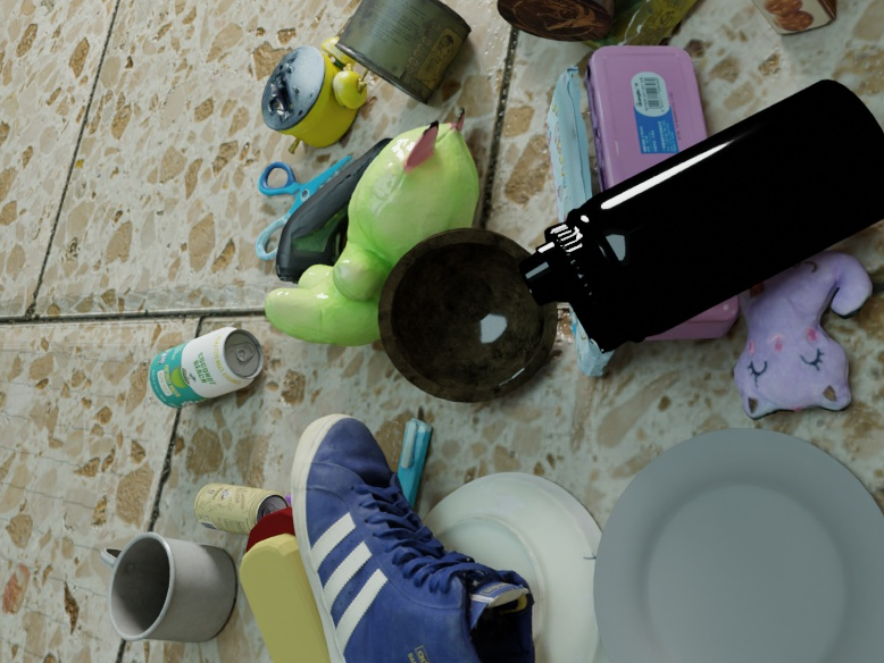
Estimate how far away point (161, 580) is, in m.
0.82
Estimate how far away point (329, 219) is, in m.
0.85
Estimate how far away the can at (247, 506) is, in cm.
85.1
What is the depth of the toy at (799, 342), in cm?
59.7
